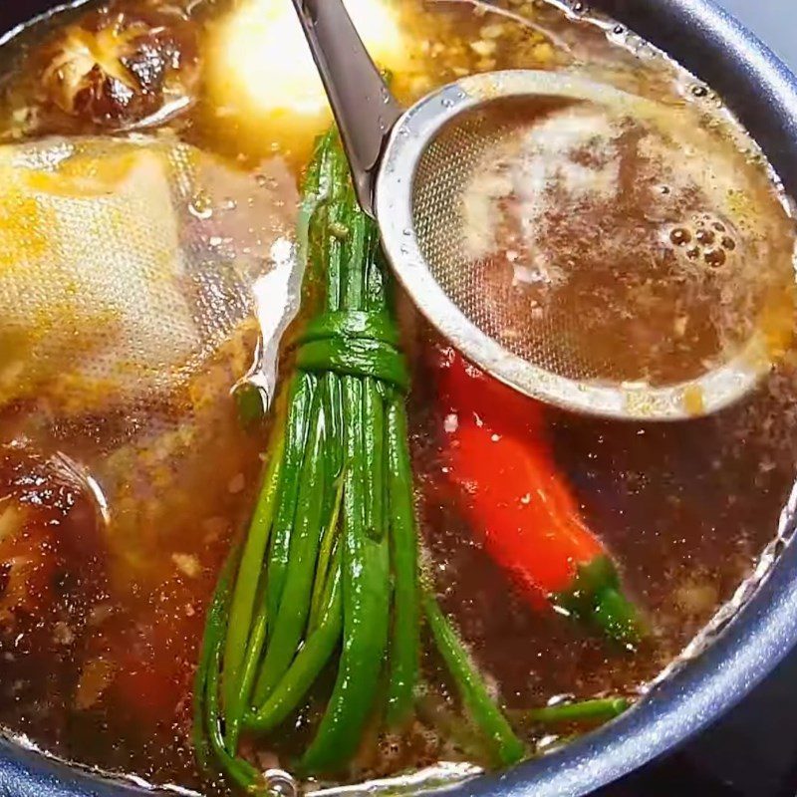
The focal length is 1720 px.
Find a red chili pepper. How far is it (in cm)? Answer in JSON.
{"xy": [526, 500], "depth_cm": 40.8}
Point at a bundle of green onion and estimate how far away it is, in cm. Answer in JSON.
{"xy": [335, 531], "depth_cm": 39.9}
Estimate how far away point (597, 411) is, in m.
0.418
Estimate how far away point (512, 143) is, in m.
0.457
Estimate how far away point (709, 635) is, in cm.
40.4
